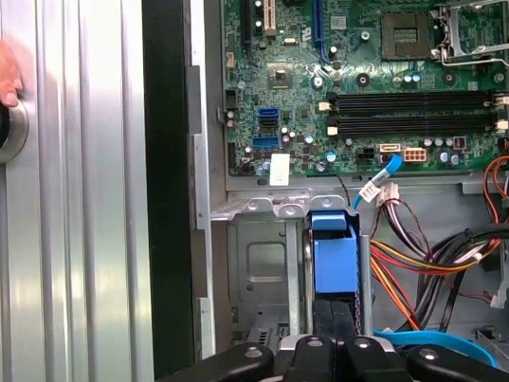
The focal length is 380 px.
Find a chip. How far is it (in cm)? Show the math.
Pixel: (405, 30)
Endpoints: (382, 36), (429, 35)
Span in the image = sqrt((429 - 382)^2 + (36 - 35)^2) = 47 px
Real span: about 4.0 cm
Distance from the camera = focal length * real span / span in the image = 380 * 4.0 / 47 = 32.3 cm
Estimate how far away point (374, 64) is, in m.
0.323
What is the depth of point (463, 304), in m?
0.336
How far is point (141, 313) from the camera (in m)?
0.343
